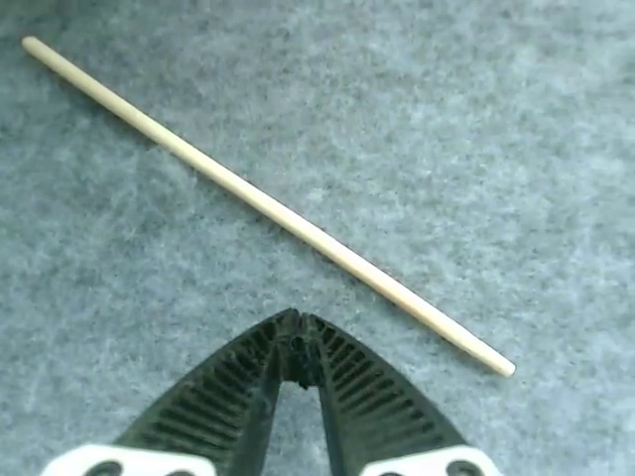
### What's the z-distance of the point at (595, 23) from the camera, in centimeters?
15.1

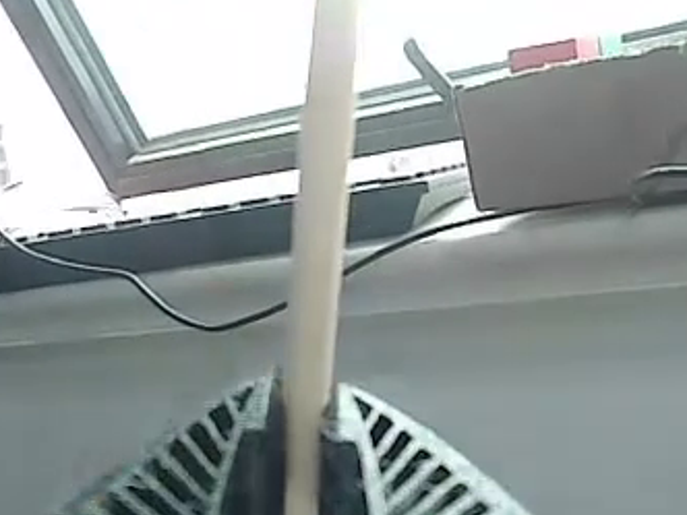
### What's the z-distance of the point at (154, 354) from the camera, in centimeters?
48.8

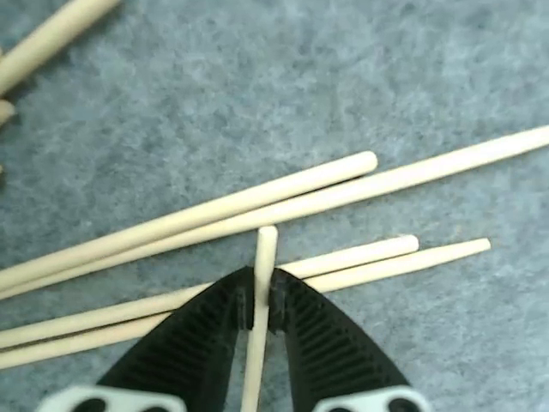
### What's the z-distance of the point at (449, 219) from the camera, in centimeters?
11.7

